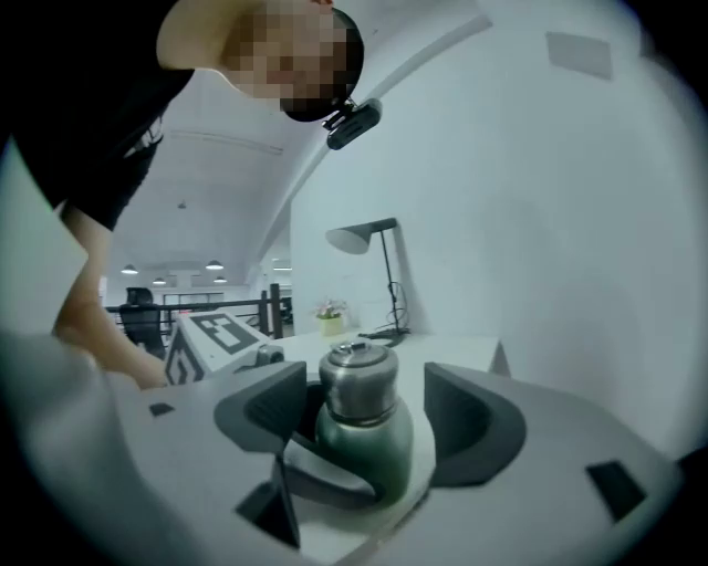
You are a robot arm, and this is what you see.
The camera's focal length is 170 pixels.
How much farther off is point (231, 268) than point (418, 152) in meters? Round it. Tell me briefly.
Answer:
3.8 m behind.
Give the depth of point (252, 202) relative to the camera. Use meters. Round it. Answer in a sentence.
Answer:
It's about 3.8 m away.
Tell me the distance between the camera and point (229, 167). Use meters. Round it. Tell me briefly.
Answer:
Approximately 2.4 m.
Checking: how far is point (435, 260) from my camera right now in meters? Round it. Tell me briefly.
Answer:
Estimated at 0.6 m.
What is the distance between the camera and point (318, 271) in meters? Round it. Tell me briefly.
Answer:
1.2 m, roughly.
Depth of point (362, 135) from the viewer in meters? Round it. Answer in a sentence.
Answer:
That's 0.8 m.
